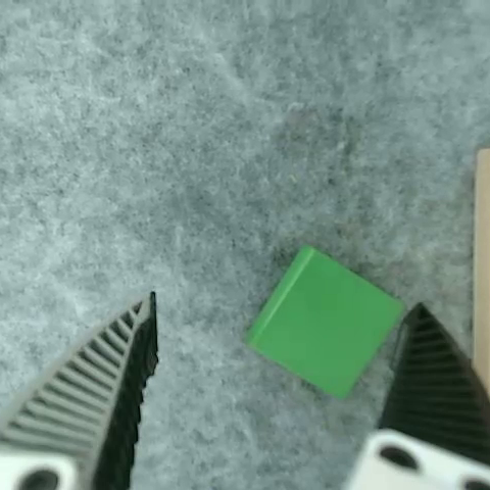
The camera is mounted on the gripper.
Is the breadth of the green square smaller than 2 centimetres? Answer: No
